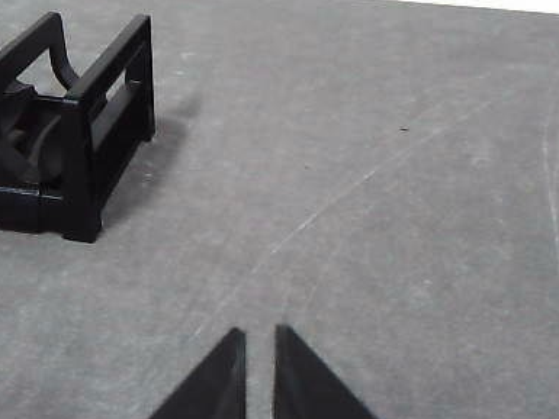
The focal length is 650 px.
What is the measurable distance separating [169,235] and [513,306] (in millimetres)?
170

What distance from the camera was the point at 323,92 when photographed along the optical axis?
48.7 centimetres

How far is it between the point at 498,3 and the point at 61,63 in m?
0.473

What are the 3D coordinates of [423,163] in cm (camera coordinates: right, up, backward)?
(9.0, 2.9, -41.3)

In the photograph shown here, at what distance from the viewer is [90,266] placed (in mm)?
311

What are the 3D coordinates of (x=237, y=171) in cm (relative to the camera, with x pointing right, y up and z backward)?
(-2.5, 2.3, -38.9)

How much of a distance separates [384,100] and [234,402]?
408 mm

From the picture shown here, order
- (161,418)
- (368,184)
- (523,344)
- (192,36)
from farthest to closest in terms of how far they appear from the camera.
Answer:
(192,36) → (368,184) → (523,344) → (161,418)

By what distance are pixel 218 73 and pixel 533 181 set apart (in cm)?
24.1

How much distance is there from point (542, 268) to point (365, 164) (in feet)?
0.395

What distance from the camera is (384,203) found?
14.67 inches

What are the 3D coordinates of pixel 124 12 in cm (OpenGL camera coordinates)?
(-14.4, 18.3, -59.8)

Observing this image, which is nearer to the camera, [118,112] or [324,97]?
[118,112]

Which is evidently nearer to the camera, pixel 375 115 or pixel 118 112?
pixel 118 112

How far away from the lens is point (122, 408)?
0.248m

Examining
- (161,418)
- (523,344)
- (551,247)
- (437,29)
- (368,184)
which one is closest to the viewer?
(161,418)

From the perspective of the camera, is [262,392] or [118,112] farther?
[118,112]

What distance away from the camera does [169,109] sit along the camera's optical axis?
0.448 metres

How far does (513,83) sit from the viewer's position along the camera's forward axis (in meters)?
0.525

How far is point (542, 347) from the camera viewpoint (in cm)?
29.1

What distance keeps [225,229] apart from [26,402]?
0.132 m

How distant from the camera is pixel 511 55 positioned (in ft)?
1.884

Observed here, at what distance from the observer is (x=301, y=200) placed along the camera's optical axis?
1.208 ft
